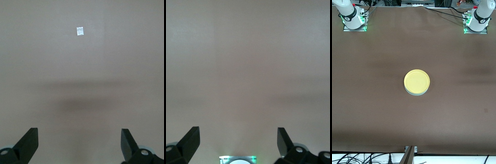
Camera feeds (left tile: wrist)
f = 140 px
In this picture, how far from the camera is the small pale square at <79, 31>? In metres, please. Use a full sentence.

Seen from the camera, the small pale square at <79, 31> lies at a depth of 0.54m.

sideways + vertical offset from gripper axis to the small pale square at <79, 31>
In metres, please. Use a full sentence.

You point straight at the small pale square at <79, 31> after moving 0.02m to the left and 0.21m up.

